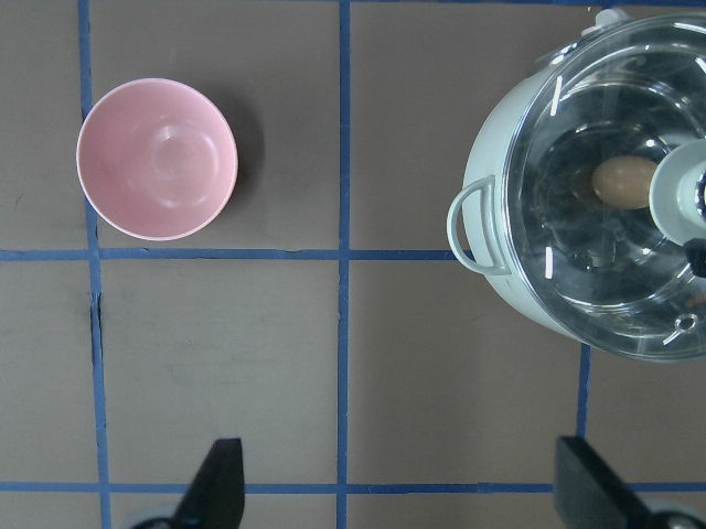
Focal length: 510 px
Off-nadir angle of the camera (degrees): 6
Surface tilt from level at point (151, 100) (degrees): 61
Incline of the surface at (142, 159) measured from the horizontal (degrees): 22
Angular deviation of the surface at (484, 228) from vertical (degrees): 9
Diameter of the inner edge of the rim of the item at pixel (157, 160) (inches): 5.0
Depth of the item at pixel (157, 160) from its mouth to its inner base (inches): 1.9
